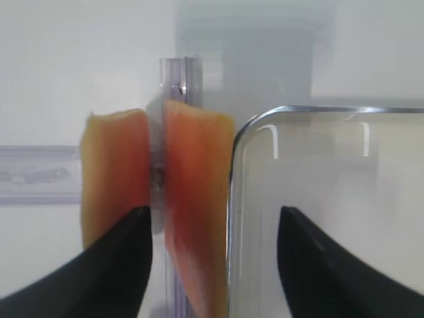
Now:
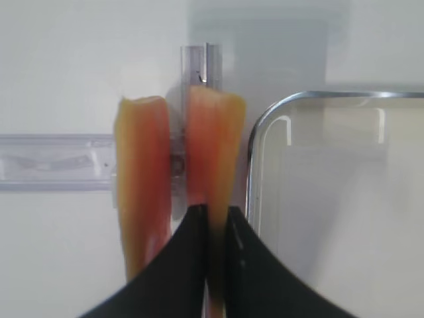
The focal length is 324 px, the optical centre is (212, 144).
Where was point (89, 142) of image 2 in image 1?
[65, 155]
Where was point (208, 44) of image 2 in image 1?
[187, 57]
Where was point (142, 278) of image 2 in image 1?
on the gripper
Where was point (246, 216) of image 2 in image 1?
[229, 231]
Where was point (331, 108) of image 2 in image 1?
[315, 121]
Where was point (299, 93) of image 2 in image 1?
[281, 107]
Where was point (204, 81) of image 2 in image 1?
[184, 94]
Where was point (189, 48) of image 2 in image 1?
[169, 60]
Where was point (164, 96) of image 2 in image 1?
[144, 108]
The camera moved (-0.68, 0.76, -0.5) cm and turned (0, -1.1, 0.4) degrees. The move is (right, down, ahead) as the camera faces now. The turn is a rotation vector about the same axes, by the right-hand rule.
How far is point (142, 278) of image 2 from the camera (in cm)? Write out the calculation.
Match in image 1: it moves with the camera, so can't triangulate
Depth ~ 7.3 cm
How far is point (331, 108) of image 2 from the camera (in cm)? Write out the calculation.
Match in image 1: (315, 121)
Lens distortion: small
Without the rotation = (315, 121) rotated by (0, 1.1, -0.4) degrees = (322, 120)
Disparity in y = 120 - 108 = 12 px
Pixels from centre = 120 - 144 = -24 px
Depth = (focal length * move down - pixels from centre * move ahead) / disparity = (324 * 0.76 - (-24) * (-0.5)) / 12 = (246.24 - 12) / 12 = 234.24 / 12 = 19.5 cm
